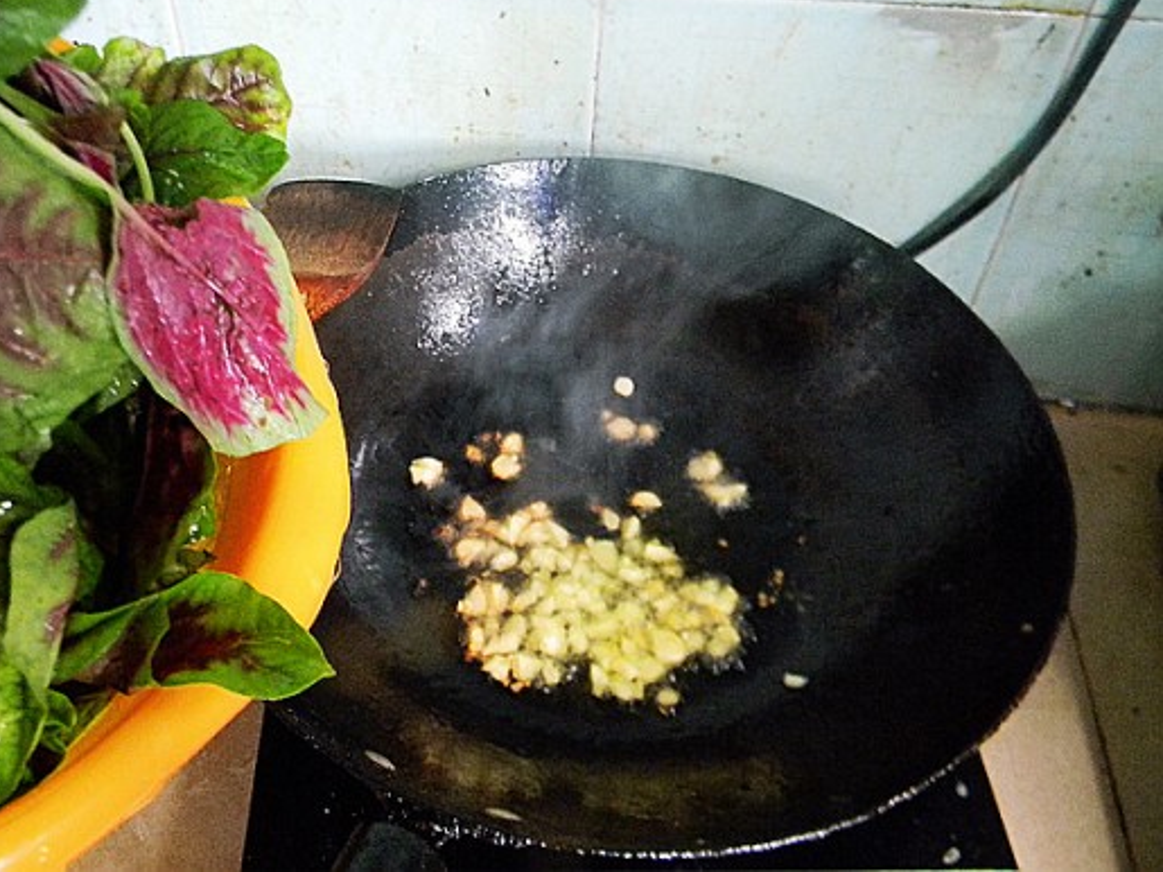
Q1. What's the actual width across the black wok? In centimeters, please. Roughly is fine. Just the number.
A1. 33

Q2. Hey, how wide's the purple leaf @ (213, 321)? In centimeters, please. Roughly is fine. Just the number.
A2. 5

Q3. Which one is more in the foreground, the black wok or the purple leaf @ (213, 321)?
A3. purple leaf

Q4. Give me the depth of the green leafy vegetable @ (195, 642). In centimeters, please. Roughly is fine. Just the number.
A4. 52

